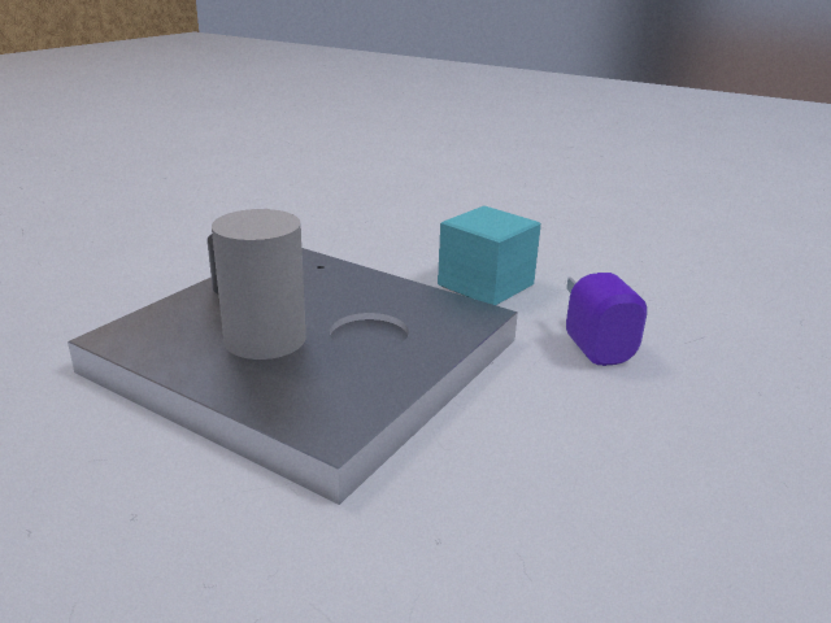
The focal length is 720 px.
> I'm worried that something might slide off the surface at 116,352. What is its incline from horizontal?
0 degrees.
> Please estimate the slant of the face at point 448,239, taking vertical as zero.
0 degrees.
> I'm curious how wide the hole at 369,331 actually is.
4 cm.
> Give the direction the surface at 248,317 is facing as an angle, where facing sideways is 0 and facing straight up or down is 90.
0 degrees.
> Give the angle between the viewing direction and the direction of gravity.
62 degrees.
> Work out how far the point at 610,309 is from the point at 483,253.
8 cm.
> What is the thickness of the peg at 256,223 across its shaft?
3 cm.
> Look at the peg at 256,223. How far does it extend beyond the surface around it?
5 cm.
